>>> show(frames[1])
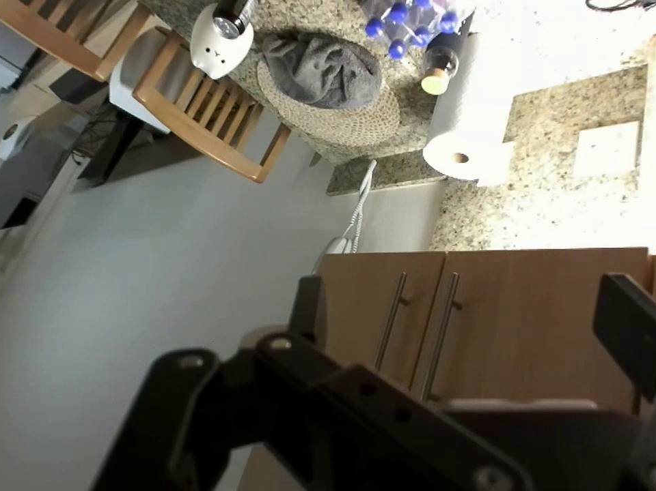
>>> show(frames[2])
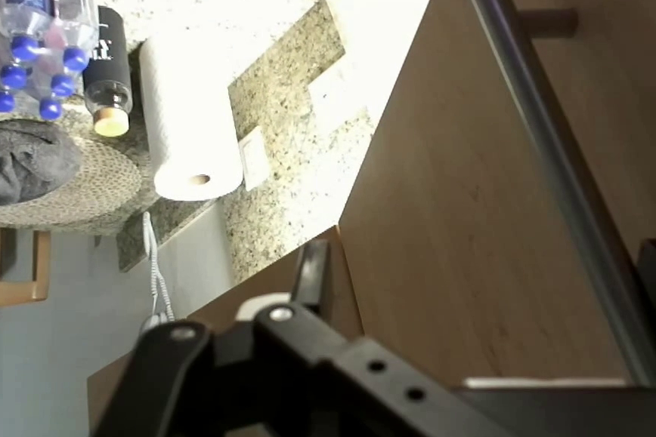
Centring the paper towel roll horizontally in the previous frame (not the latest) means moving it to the left.
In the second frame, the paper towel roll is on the left.
